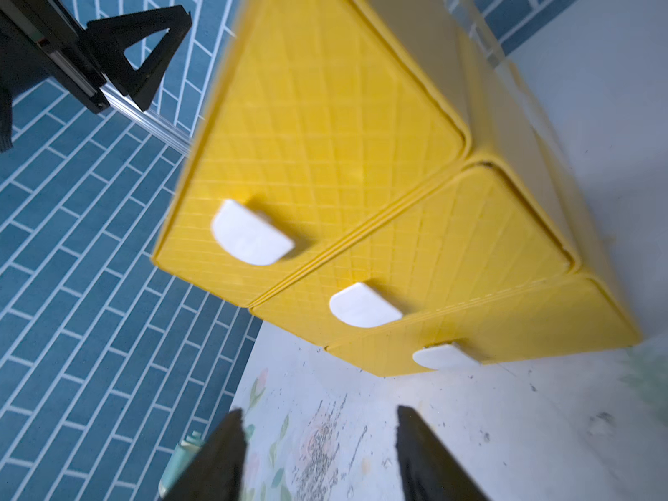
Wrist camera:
[INFO] distance camera to point 153,431: 52.4 cm
[INFO] depth order point 505,28 vs point 627,423 - farther: Point 505,28
[INFO] point 522,391 distance from lens: 18.7 cm
[INFO] point 396,359 vs point 615,358 nearer: Point 615,358
[INFO] estimated 3D distance, point 89,479 to point 615,358: 72.4 cm
